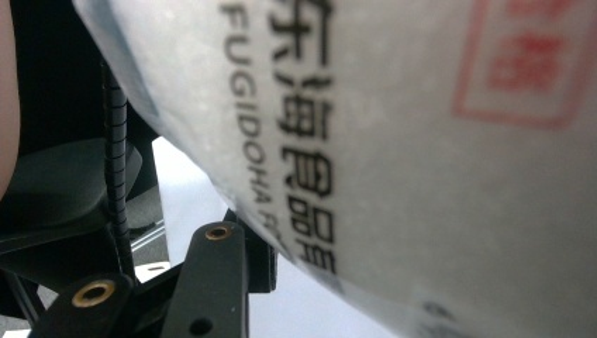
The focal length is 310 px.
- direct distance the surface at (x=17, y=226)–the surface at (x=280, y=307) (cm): 17.6
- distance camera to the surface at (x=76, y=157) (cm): 23.3
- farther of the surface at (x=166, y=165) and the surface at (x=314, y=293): surface at (x=166, y=165)
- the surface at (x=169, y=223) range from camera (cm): 28.5
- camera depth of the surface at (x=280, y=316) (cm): 19.1
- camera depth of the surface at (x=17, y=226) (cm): 19.4
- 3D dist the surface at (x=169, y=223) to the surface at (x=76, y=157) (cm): 9.4
